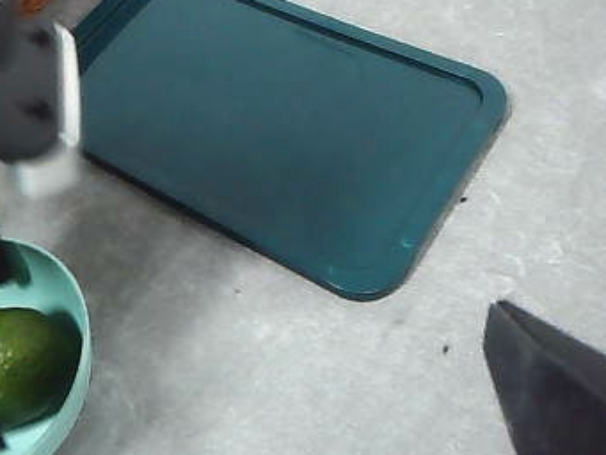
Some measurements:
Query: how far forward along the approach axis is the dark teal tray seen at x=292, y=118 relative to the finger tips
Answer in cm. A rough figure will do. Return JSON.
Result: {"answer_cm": 34}
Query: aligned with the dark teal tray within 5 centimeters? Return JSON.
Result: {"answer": false}
